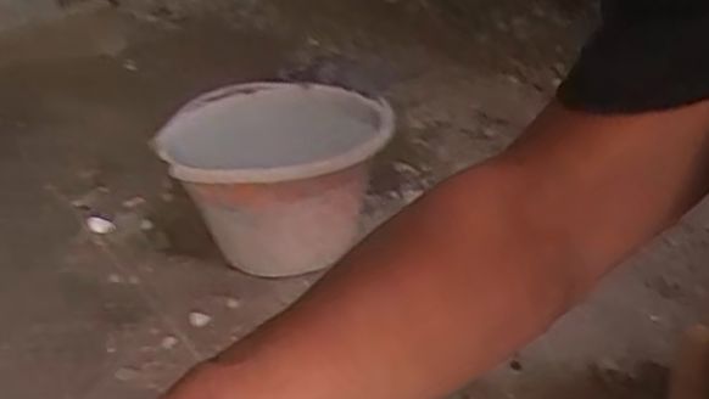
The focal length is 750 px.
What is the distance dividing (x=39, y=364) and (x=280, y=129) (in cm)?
38.2

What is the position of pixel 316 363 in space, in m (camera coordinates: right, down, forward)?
(-0.014, 0.061, 0.278)

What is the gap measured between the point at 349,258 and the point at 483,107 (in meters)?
1.034

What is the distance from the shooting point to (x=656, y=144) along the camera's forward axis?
0.289 m

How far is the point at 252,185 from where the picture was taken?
76.4 centimetres

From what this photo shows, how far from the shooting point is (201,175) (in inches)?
31.33

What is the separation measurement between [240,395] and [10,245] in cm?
80.4

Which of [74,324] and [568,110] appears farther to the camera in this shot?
[74,324]

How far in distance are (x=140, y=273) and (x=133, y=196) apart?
0.817ft

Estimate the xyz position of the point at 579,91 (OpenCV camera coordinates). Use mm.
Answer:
(94, -45, 315)

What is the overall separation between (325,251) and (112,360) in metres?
0.263

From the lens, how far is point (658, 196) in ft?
1.022

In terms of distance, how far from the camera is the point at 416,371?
303mm

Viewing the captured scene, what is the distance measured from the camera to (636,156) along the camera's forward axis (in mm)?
296

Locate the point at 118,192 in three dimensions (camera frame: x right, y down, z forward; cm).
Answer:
(-35.1, -1.0, 111.5)

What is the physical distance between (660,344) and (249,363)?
60.2 centimetres

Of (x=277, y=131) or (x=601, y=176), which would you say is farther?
(x=277, y=131)

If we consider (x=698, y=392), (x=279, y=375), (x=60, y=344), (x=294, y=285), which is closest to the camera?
(x=279, y=375)

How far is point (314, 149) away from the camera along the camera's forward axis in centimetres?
99.4

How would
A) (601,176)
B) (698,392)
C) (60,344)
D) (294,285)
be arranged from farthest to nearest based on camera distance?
(294,285)
(60,344)
(698,392)
(601,176)

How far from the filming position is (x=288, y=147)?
0.967m

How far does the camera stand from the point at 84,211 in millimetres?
1099

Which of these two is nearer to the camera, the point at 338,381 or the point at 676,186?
the point at 338,381
